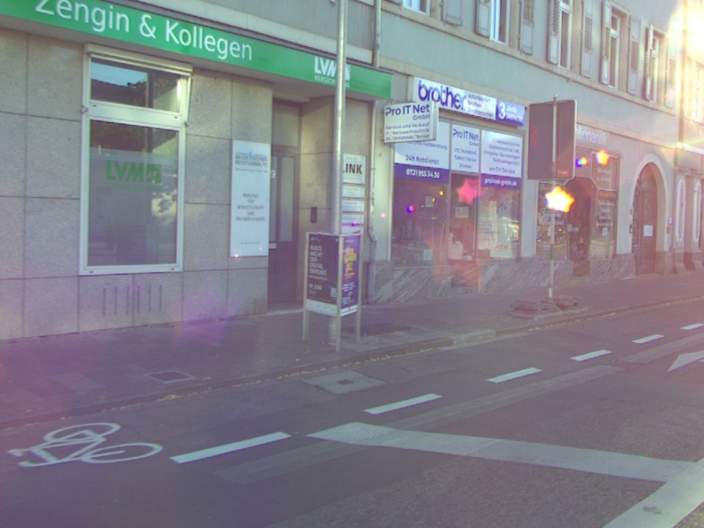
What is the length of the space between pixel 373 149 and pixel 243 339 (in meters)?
4.76

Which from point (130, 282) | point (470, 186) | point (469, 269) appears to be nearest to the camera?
point (130, 282)

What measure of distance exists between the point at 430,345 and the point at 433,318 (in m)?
1.69

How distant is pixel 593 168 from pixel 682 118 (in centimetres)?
663

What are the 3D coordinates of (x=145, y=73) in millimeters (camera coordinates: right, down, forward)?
(-2868, -2540, 9567)

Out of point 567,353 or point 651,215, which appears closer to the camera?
point 567,353

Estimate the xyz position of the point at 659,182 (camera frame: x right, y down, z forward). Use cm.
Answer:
(932, -241, 2267)

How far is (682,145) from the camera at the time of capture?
23.1 metres

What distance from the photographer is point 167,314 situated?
8.99m

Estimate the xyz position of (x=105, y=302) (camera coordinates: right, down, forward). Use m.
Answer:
(-2.95, 0.45, 8.31)

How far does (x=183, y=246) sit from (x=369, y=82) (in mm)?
3978

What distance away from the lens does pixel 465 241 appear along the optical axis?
16.5 metres

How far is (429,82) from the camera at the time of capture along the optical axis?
12765mm

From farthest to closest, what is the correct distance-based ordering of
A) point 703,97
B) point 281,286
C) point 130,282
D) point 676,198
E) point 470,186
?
point 703,97 → point 676,198 → point 470,186 → point 281,286 → point 130,282

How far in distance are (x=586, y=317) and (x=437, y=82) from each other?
15.4 ft

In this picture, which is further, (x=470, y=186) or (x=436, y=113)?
(x=470, y=186)

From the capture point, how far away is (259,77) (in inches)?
391

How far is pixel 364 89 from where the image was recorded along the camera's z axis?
436 inches

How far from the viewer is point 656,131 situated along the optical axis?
21525 mm

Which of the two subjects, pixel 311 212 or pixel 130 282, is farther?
pixel 311 212

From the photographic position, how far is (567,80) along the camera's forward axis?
17.1 m

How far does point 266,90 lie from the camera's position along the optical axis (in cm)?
1005

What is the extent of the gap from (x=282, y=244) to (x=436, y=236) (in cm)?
549
